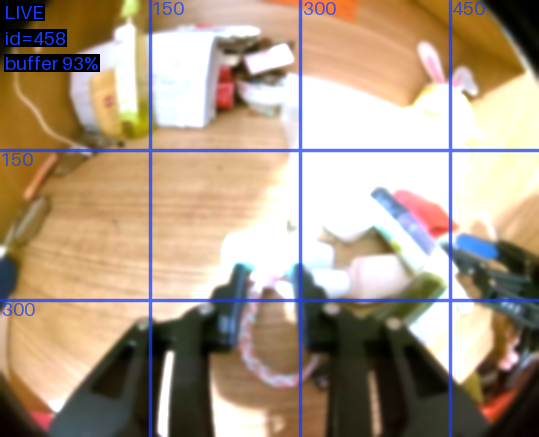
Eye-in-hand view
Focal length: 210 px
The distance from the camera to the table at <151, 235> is 5.4 in.
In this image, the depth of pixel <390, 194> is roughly 6.6 in.
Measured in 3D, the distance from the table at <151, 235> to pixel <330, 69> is 16.4 in.
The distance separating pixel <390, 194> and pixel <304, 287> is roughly 5.2 in.
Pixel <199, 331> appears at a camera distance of 2.5 in.
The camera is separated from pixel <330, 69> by 12.6 in.
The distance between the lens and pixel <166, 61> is 6.8 in.
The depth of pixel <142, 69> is 6.7 in.
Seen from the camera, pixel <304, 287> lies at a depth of 3.7 in.
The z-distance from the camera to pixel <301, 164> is 7.6 in.
